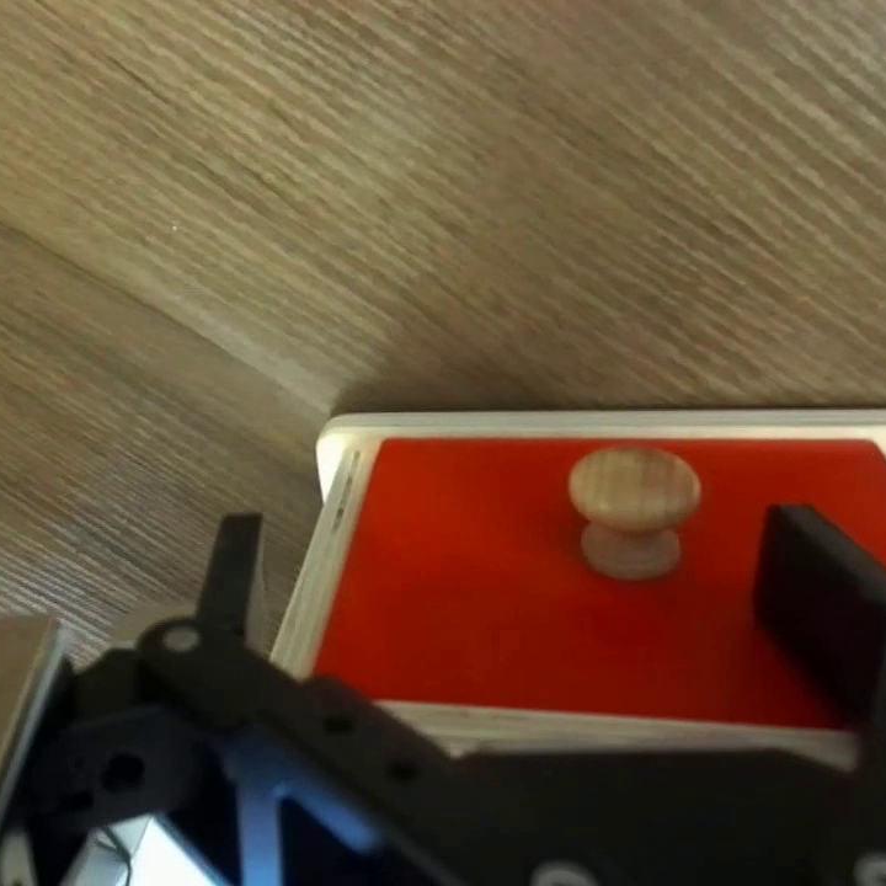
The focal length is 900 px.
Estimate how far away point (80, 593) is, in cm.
29.7
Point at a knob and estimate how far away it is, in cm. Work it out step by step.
Pixel: (633, 491)
Opposite edges: (634, 448), (634, 580)
Span in the image = 580 - 448 = 132 px
Actual span ≈ 2.7 cm
Depth = focal length · actual span / span in the image = 900 · 2.7 / 132 = 18.4 cm
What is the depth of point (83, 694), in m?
0.112
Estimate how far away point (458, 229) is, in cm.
21.7
